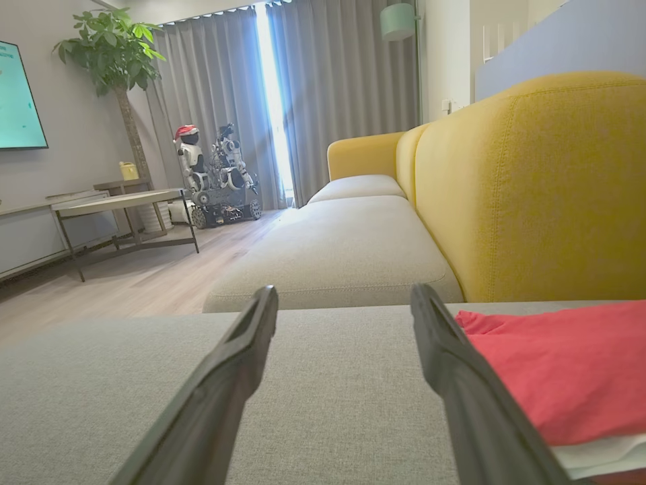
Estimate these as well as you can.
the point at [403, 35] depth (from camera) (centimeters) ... 303
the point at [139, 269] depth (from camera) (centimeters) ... 224
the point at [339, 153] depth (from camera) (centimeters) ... 296
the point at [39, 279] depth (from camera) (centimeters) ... 231
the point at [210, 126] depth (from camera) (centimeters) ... 382
